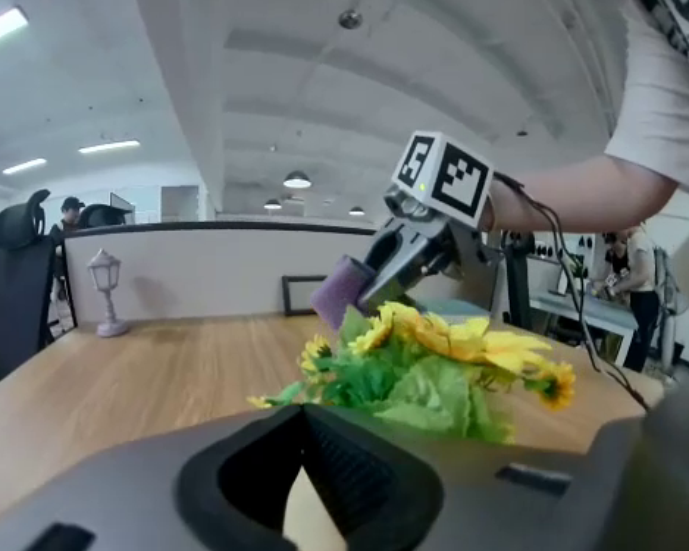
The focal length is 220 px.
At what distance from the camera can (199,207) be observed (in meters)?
4.120

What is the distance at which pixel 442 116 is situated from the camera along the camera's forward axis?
3.732 metres

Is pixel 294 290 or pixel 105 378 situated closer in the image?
pixel 105 378

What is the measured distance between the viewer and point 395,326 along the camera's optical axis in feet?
0.425

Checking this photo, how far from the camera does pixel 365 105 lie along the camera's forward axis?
3.540m

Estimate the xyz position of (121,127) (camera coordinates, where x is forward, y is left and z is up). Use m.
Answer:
(2.475, 4.026, 3.044)

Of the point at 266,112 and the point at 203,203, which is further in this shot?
the point at 203,203

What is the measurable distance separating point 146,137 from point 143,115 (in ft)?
2.221

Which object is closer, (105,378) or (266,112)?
(105,378)

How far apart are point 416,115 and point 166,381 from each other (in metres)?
5.052

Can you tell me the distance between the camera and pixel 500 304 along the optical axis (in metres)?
1.167

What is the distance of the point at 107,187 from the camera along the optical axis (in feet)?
9.428

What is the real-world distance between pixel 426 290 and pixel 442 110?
4.374 m

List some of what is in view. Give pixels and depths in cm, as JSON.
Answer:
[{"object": "small lantern", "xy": [105, 291], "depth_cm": 30.4}]

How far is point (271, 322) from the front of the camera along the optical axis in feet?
1.698

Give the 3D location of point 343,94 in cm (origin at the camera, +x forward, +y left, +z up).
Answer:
(325.4, -9.9, 306.3)

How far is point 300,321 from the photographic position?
0.552 metres

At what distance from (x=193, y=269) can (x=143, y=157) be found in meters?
5.232
